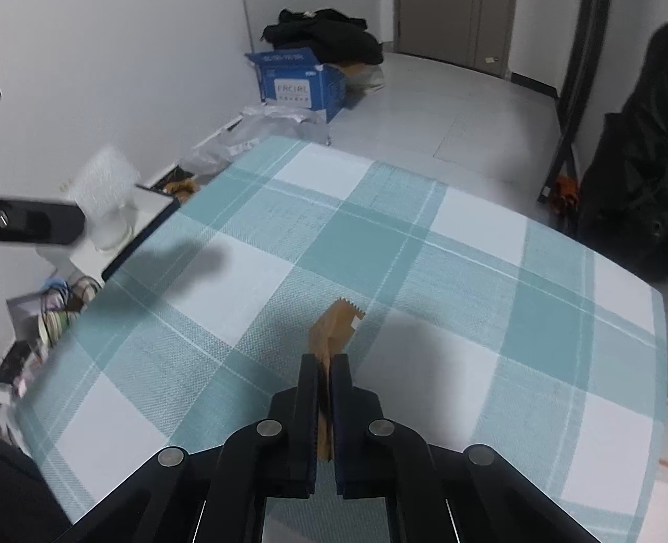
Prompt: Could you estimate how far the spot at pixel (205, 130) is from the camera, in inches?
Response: It's about 36.7 in away.

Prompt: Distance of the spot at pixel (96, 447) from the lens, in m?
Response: The spot at pixel (96, 447) sits about 0.130 m away.

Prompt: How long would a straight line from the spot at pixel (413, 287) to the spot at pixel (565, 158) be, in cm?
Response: It comes to 80.5 cm.

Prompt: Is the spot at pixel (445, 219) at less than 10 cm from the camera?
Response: No.

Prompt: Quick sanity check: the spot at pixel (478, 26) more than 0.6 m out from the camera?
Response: Yes.

